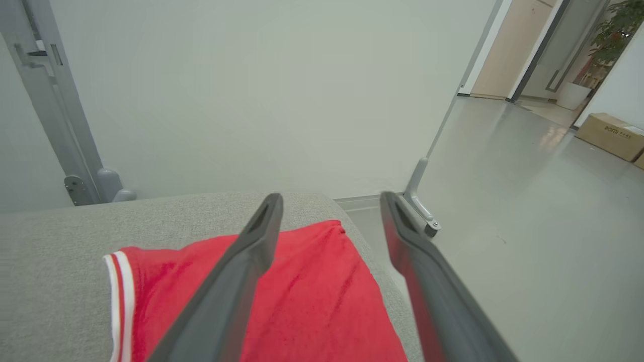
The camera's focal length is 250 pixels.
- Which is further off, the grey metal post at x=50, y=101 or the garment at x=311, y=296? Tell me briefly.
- The grey metal post.
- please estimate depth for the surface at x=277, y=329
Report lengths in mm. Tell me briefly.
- That's 197 mm.
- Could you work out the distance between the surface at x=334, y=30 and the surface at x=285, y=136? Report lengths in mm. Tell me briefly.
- About 292 mm, straight-line.
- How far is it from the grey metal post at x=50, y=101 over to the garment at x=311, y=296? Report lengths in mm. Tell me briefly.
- roughly 629 mm
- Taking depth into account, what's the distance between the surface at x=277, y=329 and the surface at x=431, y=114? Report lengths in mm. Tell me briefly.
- Around 848 mm, point to point.
